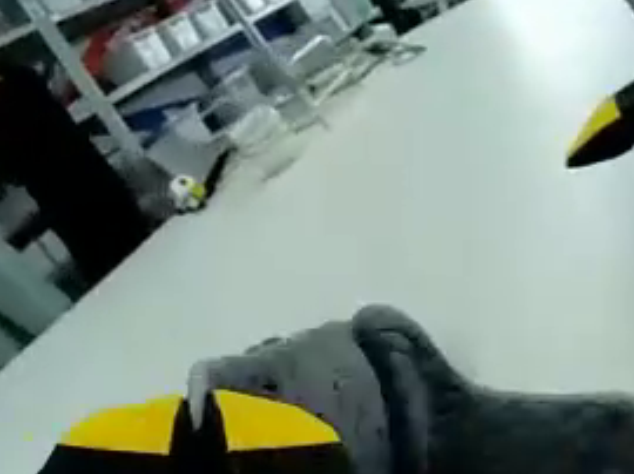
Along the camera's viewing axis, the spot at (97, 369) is 64.7 cm out.
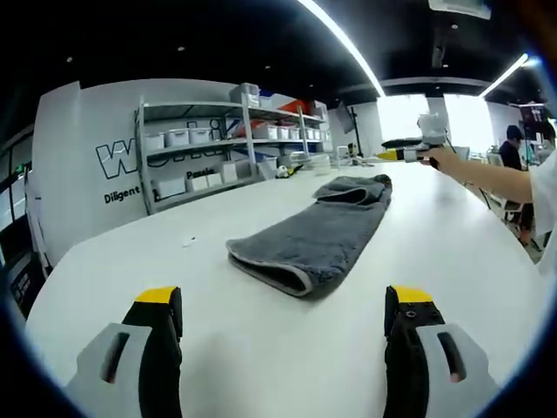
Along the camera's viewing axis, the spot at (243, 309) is 15.1 cm out.
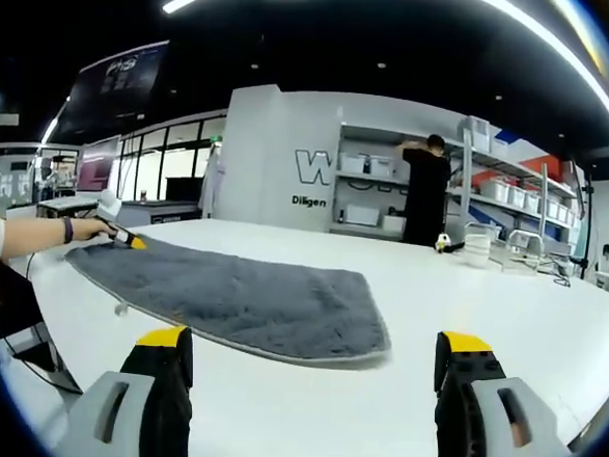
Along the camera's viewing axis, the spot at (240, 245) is 70.5 cm out.
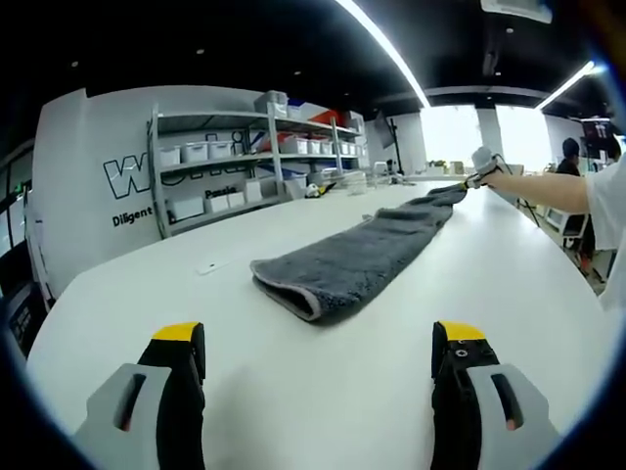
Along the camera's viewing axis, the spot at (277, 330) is 17.0 cm out.
